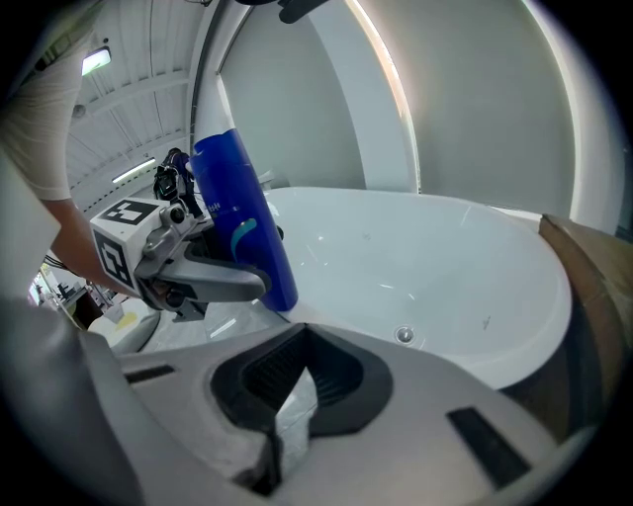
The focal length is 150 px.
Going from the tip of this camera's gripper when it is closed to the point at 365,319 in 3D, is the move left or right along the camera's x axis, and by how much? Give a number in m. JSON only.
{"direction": "right", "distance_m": 0.217}

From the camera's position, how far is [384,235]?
1.909ft

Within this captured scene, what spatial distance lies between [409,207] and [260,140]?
141.8 cm

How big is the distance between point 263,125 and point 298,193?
2.713 ft

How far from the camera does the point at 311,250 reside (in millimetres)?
924

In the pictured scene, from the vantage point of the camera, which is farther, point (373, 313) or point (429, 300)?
point (373, 313)

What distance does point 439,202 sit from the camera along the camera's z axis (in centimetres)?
37.7

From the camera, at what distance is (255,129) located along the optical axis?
3.739ft

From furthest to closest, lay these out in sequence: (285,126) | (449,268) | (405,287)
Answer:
(285,126) > (405,287) > (449,268)

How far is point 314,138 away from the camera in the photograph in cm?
83.9

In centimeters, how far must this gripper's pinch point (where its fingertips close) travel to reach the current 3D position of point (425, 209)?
53.1

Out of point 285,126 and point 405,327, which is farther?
point 285,126

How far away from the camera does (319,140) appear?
82.1cm

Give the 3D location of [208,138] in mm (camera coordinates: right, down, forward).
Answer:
(-86, -93, 89)

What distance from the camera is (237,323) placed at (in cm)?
90.5

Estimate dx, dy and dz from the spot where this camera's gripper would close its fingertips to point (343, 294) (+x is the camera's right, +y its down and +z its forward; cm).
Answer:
(14.9, 14.3, 58.5)

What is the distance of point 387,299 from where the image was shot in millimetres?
566

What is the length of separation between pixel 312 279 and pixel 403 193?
1.980 ft

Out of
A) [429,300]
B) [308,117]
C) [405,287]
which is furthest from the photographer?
[308,117]

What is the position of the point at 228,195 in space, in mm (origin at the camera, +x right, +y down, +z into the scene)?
(-71, -48, 111)

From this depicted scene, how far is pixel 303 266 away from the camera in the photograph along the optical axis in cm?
89.3

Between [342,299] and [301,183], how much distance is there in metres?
0.922

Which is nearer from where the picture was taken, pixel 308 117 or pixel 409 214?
pixel 409 214

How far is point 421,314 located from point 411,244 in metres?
0.262

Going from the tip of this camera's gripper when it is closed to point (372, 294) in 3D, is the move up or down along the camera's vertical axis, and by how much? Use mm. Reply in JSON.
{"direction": "down", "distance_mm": 126}

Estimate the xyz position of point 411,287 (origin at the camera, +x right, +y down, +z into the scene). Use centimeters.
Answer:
(38.0, 13.2, 51.1)

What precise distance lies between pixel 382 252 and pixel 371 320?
0.286 metres
